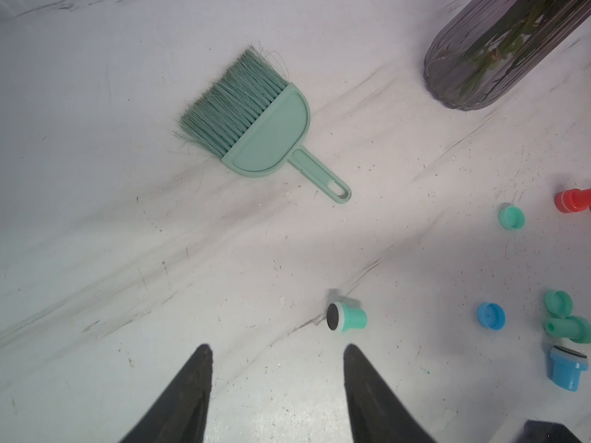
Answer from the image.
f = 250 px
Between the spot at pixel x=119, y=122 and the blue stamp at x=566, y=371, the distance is 535mm.
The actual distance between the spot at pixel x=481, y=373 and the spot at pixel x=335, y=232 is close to 206mm.
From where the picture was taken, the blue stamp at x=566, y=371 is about 279mm away.
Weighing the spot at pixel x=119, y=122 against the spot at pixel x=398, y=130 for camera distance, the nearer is the spot at pixel x=119, y=122.
